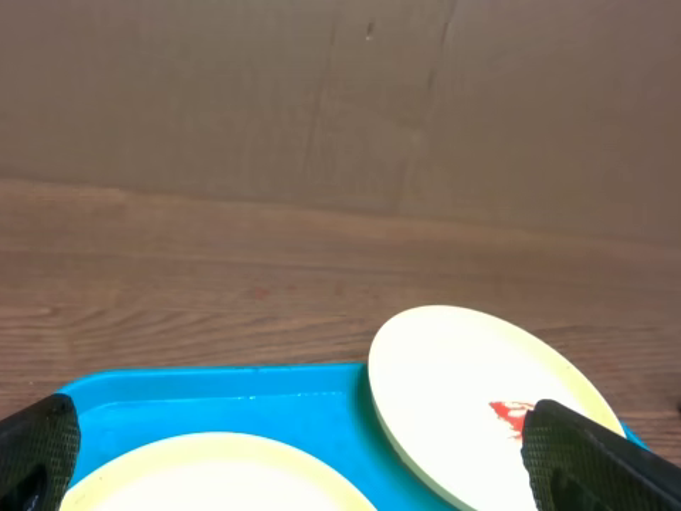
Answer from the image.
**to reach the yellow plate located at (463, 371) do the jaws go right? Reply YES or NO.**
YES

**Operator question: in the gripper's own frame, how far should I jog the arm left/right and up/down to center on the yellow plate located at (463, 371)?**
0.128 m to the right, 0.171 m down.

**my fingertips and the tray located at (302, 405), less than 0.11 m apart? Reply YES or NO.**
NO

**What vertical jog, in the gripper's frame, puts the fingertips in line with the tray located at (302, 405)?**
0.164 m down.

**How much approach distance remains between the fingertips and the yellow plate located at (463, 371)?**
About 0.219 m.

